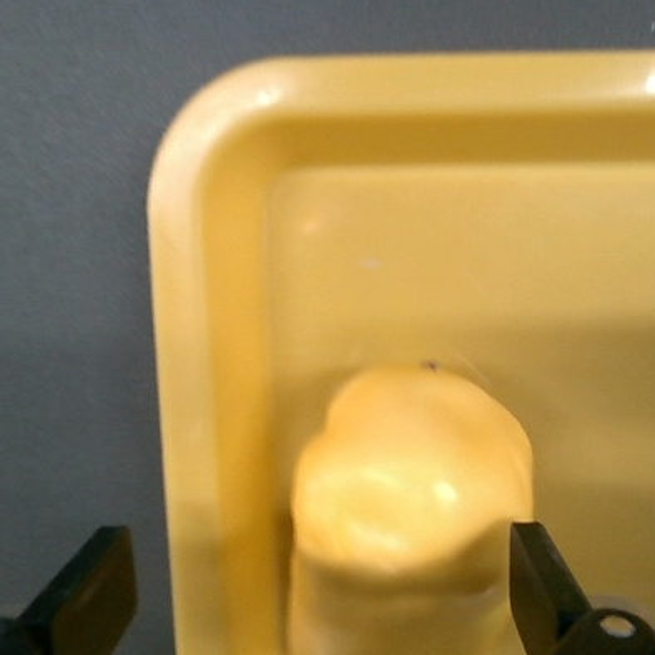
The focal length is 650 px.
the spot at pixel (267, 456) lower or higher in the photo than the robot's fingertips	higher
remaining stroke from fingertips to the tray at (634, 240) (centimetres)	3.1
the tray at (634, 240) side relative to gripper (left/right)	right
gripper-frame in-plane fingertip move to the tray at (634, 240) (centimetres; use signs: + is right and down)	(8.9, -8.4)
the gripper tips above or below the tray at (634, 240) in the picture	below
